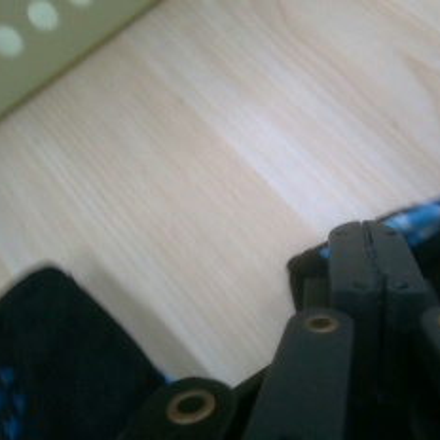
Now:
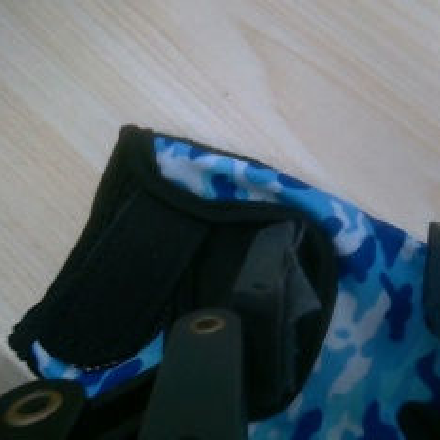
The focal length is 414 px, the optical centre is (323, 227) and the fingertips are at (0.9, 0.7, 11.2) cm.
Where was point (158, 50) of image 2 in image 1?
[332, 84]
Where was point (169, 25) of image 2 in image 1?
[341, 61]
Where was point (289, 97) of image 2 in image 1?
out of view
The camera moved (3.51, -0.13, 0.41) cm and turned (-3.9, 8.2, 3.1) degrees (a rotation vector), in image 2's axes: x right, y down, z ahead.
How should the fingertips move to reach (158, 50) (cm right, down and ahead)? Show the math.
Same point in image 1: (332, 84)
Lens distortion: small
With the camera's turn undone = (332, 84) rotated by (3.9, -8.2, -3.1) degrees = (263, 52)
Parallax in x = 263 - 158 = 105 px
Pixels from centre = 263 - 323 = -60 px
Depth = (focal length · move right - pixels from centre · move ahead) / parallax = (414 · 3.51 - (-60) · 0.41) / 105 = (1453.14 - (-24.6)) / 105 = 1477.74 / 105 = 14.1 cm
Right of the camera = (x - centre x) · depth / focal length = (158 - 323) · 14.1 / 414 = -5.6 cm
Down from the camera = (y - centre y) · depth / focal length = (50 - 227) · 14.1 / 414 = -6.0 cm
Offset = (right, down, depth) - fingertips = (-5.6, -6.0, 14.1) - (0.9, 0.7, 11.2) = (-6.5, -6.7, 2.9) cm
Is that point where the fingertips would close? no
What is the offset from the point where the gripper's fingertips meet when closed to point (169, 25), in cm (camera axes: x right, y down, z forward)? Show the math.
Same point in image 1: (341, 61)
Lens distortion: small
With the camera's turn undone = (341, 61) rotated by (3.9, -8.2, -3.1) degrees = (271, 27)
Parallax in x = 271 - 169 = 102 px
Pixels from centre = 271 - 323 = -52 px
Depth = (focal length · move right - pixels from centre · move ahead) / parallax = (414 · 3.51 - (-52) · 0.41) / 102 = (1453.14 - (-21.32)) / 102 = 1474.46 / 102 = 14.5 cm
Right of the camera = (x - centre x) · depth / focal length = (169 - 323) · 14.5 / 414 = -5.4 cm
Down from the camera = (y - centre y) · depth / focal length = (25 - 227) · 14.5 / 414 = -7.1 cm
Offset = (right, down, depth) - fingertips = (-5.4, -7.1, 14.5) - (0.9, 0.7, 11.2) = (-6.3, -7.8, 3.3) cm
Is that point where the fingertips would close? no
